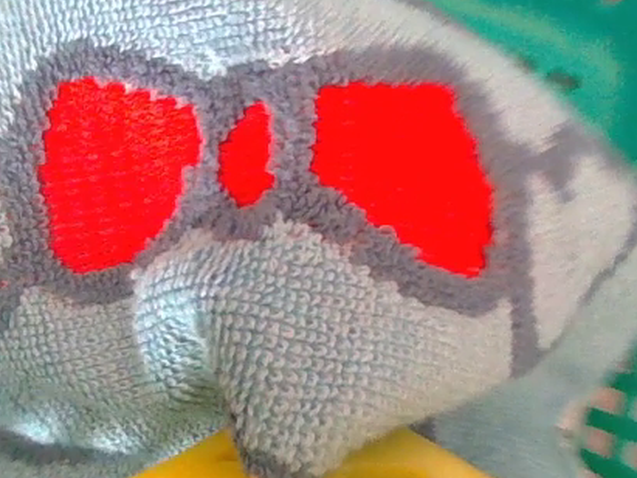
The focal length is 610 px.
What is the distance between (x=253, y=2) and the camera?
0.086 metres

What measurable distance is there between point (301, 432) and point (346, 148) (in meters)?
0.038

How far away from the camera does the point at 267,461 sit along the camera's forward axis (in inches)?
2.83

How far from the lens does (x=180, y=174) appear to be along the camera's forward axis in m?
0.087

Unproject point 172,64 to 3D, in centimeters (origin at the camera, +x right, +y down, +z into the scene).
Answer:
(-2.1, -2.5, 8.6)

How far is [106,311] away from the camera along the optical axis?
0.292 feet

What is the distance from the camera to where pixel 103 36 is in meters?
0.086

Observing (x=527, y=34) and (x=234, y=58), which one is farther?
(x=527, y=34)

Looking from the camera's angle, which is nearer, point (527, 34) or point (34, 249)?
point (34, 249)

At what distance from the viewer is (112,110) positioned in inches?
3.37

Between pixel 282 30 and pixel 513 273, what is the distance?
49 millimetres

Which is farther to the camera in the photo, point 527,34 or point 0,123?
point 527,34

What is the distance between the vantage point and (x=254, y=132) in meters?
0.085

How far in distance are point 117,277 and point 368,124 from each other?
0.139ft

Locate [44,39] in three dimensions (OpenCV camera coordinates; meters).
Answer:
(-0.040, -0.029, 0.086)

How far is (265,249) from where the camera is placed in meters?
0.080

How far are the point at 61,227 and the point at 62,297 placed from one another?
1.0 cm
